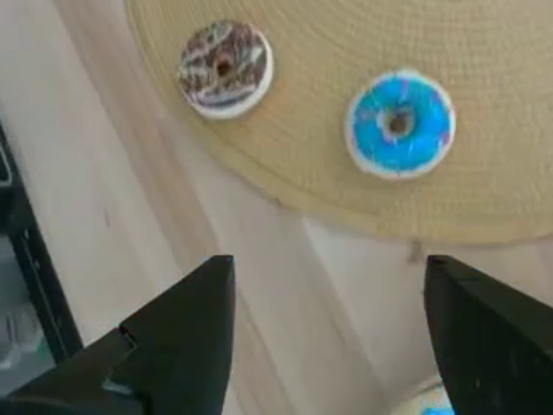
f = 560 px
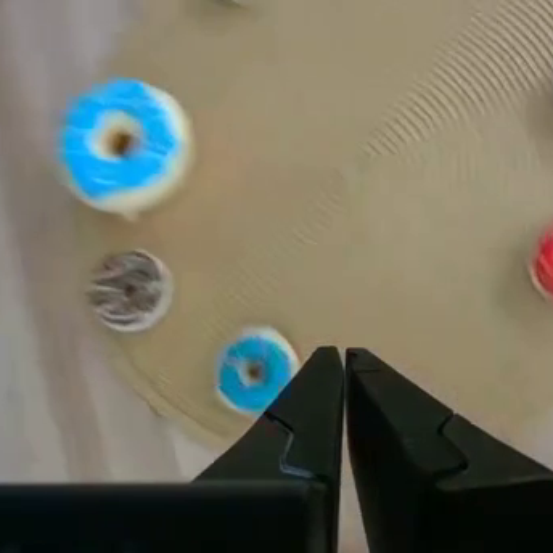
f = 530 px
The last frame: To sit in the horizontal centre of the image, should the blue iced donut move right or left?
Right
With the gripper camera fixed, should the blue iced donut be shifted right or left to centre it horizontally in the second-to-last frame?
Left
